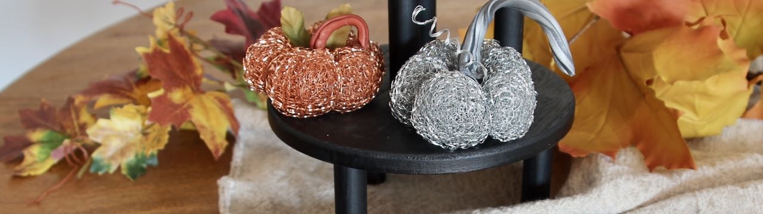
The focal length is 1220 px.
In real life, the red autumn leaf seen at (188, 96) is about 0.096 m long.
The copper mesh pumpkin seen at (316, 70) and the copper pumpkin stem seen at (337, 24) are 0.035 m apart.
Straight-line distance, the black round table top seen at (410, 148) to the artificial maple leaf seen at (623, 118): 0.238 m.
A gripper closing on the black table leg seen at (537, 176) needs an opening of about 0.021 m.
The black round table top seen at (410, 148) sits 0.736 m from the camera.
